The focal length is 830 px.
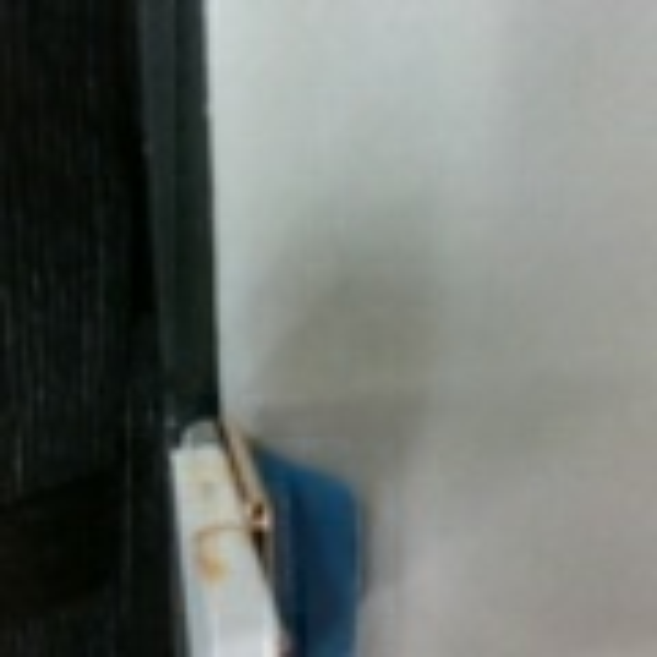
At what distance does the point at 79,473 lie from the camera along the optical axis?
14.7 centimetres

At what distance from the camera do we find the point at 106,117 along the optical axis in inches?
4.67

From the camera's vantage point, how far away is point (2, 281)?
0.120 metres

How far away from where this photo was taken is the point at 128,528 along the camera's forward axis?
16.0 centimetres

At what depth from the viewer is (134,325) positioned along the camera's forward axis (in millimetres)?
136

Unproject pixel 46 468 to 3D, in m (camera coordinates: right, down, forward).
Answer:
(-0.052, 0.019, 0.142)

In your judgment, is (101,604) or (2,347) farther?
(101,604)

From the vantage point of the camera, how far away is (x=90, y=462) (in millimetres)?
147

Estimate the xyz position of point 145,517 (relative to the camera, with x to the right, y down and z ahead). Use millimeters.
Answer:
(-41, 32, 162)

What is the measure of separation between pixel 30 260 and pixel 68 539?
0.058 m

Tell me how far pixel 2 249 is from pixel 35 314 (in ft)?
0.039

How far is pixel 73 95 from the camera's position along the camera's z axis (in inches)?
4.53

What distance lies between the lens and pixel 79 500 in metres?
0.150

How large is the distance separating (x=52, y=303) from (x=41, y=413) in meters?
0.020

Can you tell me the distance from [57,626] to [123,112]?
0.328ft

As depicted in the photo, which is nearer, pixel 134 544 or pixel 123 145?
pixel 123 145

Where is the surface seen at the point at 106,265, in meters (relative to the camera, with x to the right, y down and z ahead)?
(-0.038, -0.014, 0.128)

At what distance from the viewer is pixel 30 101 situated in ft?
0.369

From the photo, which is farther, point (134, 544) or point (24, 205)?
point (134, 544)
